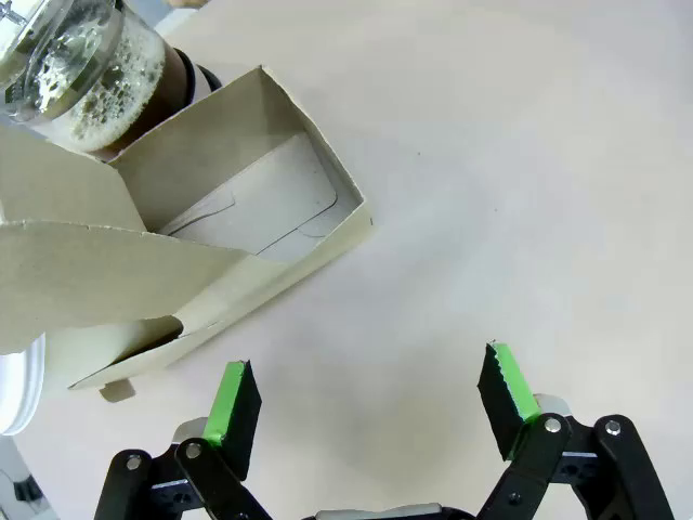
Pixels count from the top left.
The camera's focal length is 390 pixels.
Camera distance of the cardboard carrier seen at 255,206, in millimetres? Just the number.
253
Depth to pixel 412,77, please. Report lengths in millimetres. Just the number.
244
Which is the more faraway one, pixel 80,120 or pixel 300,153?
pixel 300,153
